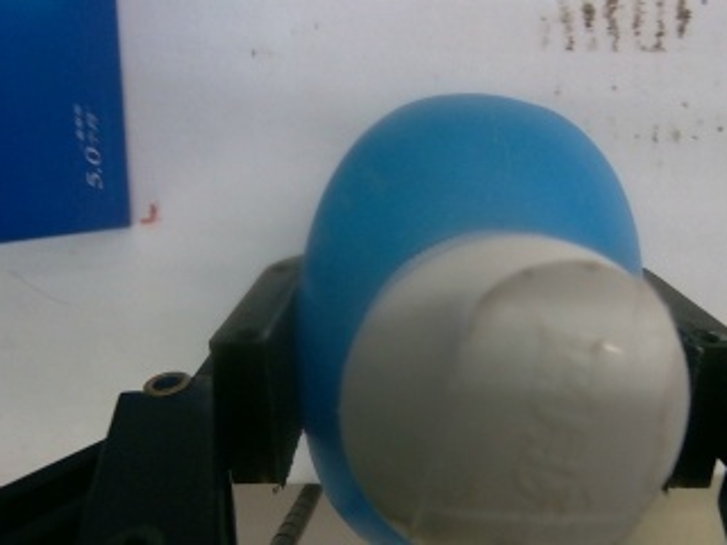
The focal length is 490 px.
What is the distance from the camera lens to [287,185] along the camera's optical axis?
0.245 metres

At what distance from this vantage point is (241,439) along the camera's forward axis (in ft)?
0.261

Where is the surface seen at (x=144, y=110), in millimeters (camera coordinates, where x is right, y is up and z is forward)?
(-103, 77, 243)

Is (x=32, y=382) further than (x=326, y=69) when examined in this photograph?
Yes

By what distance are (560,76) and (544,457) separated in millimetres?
216

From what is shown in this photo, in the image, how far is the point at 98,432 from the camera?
27.2 centimetres

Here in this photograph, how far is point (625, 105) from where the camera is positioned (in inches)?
8.98

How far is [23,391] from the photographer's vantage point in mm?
271

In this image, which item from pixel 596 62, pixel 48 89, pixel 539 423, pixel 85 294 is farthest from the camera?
pixel 85 294

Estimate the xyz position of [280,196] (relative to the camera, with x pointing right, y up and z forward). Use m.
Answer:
(-0.040, 0.037, 0.246)

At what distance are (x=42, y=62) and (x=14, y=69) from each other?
0.048 ft

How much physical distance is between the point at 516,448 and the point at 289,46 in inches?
8.73

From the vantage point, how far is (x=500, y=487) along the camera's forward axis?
62mm

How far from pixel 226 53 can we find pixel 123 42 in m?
0.047

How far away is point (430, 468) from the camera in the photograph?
0.209 ft

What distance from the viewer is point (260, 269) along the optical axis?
252 millimetres

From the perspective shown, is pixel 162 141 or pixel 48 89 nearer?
pixel 48 89
